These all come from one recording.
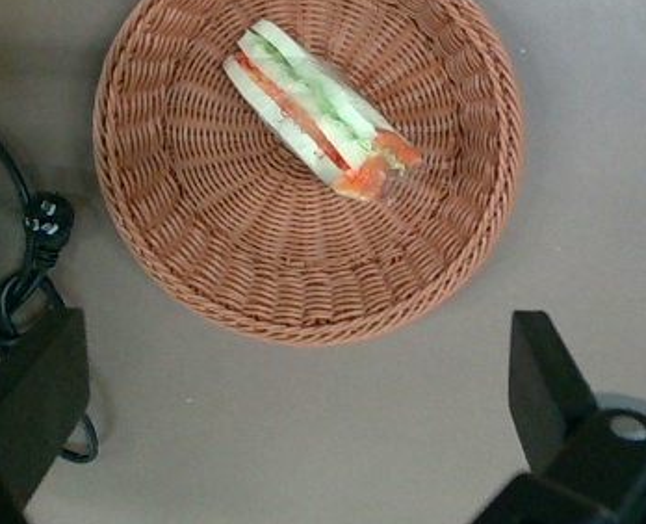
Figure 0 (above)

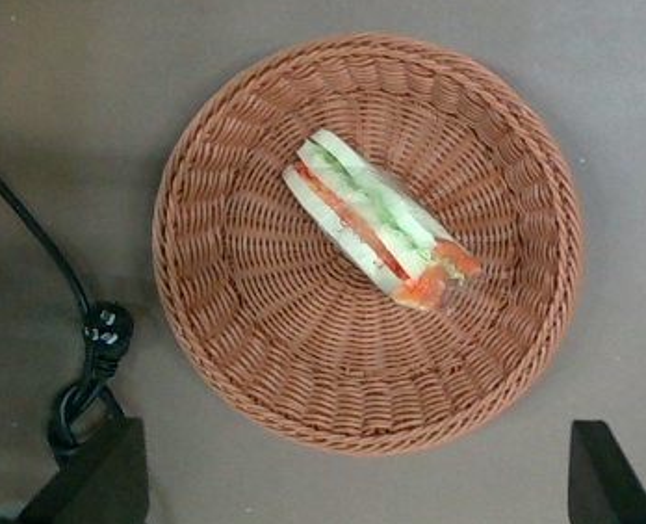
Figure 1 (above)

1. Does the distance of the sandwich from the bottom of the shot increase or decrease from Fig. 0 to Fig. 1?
decrease
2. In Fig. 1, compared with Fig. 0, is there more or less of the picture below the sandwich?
less
